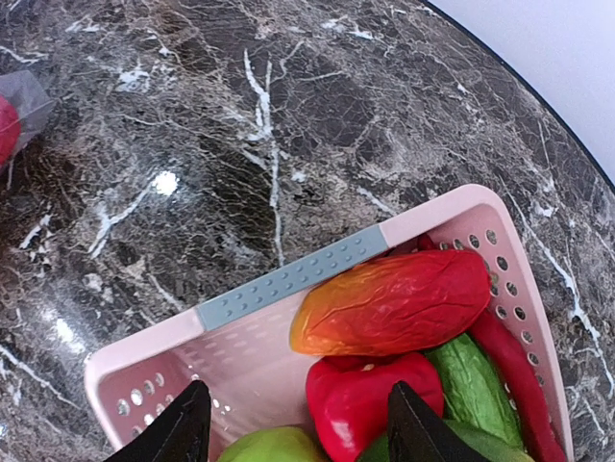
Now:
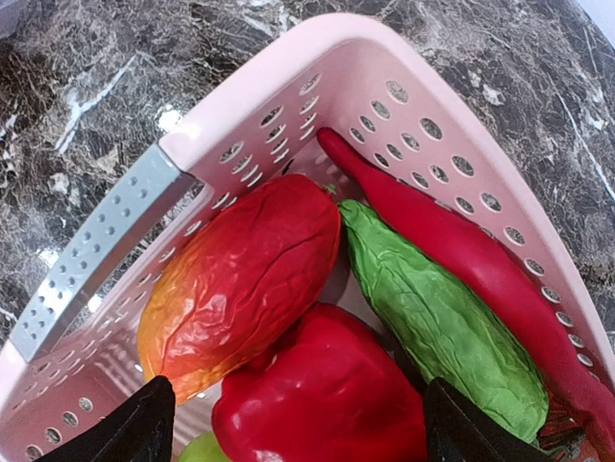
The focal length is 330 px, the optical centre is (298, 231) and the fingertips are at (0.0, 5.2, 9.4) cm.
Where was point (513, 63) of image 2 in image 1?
[468, 173]
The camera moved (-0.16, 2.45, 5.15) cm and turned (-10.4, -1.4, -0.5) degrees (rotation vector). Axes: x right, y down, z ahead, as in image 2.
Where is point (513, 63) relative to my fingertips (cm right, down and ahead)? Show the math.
Match in image 1: (468, 173)
Lens distortion: too large to triangulate
Depth by eye ≈ 16.1 cm
Right of the camera ≈ 13.8 cm
Down from the camera ≈ -10.8 cm
Offset = (right, down, depth) - fingertips = (13.8, -10.8, 16.1) - (0.0, 5.2, 9.4) = (13.8, -16.0, 6.7) cm
Would closing now pinch that exact spot? no
